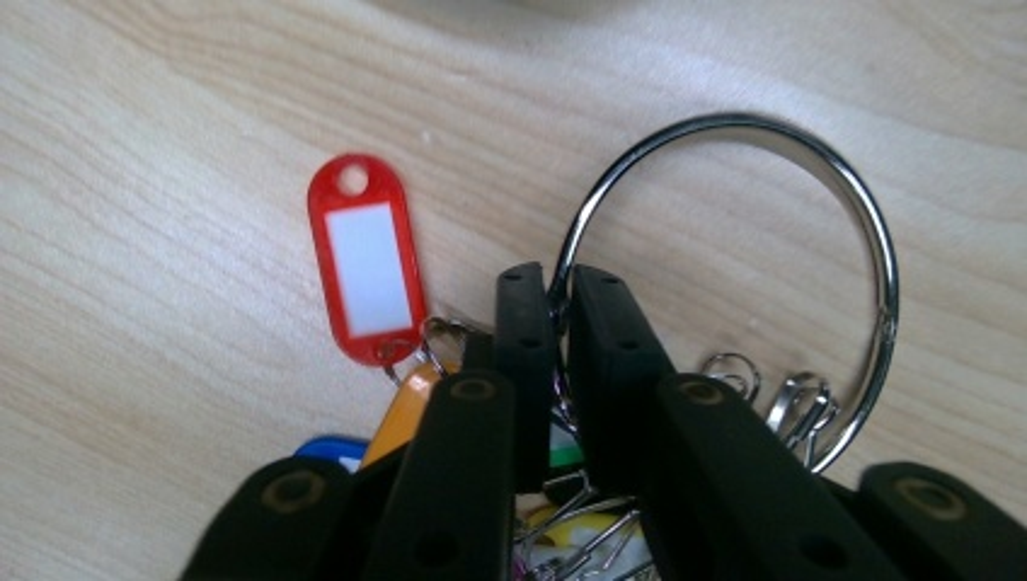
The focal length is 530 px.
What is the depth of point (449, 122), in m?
0.12
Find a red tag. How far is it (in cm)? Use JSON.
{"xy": [366, 257], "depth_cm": 11.8}
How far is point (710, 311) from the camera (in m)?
0.12
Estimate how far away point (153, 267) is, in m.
0.12
